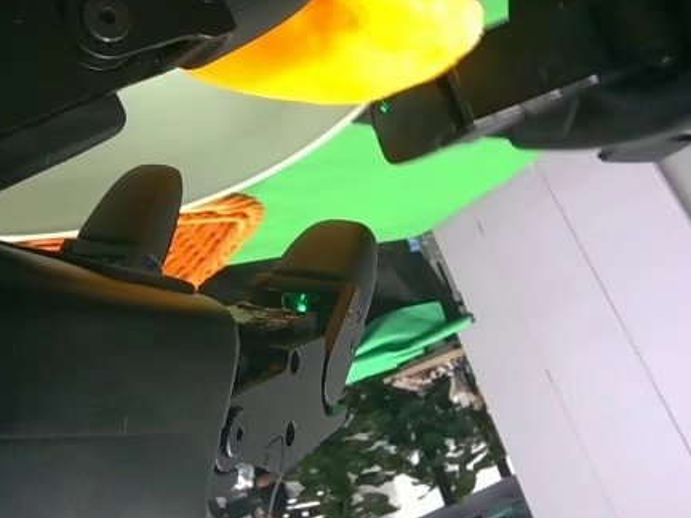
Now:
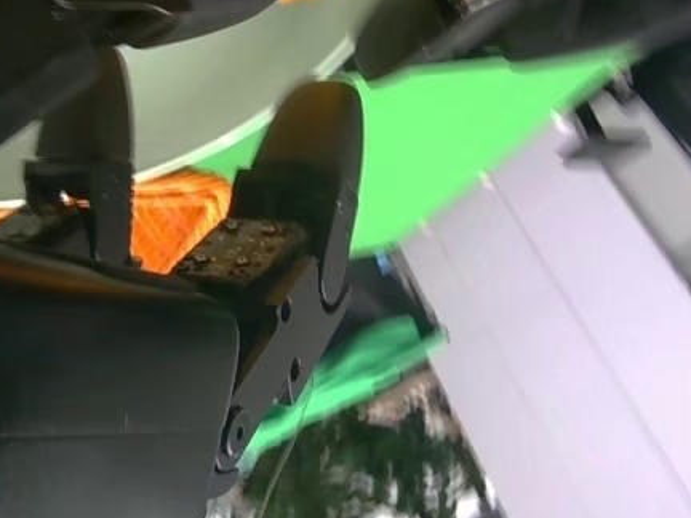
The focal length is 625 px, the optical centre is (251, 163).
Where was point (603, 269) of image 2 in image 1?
[643, 260]
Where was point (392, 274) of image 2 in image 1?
[422, 253]
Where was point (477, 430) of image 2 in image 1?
[501, 408]
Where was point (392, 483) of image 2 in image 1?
[413, 452]
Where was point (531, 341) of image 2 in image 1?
[563, 326]
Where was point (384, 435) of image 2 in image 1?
[408, 399]
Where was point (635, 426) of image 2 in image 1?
[662, 417]
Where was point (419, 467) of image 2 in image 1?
[441, 439]
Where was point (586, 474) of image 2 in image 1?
[607, 459]
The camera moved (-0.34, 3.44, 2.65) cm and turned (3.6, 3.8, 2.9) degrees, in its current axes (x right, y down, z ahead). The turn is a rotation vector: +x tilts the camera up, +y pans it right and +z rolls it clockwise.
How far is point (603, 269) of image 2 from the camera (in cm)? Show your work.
Same point in image 1: (643, 260)
Lens distortion: small
Corrected for the turn = (643, 260) rotated by (-3.6, -3.8, -2.9) degrees = (596, 278)
Disparity in y = 278 - 269 = 9 px, too small to triangulate
Depth ≈ 207.9 cm
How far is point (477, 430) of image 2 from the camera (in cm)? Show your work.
Same point in image 1: (501, 408)
Lens distortion: small
Corrected for the turn = (501, 408) rotated by (-3.6, -3.8, -2.9) degrees = (473, 436)
Disparity in y = 436 - 430 = 6 px, too small to triangulate
Depth ≈ 248.1 cm
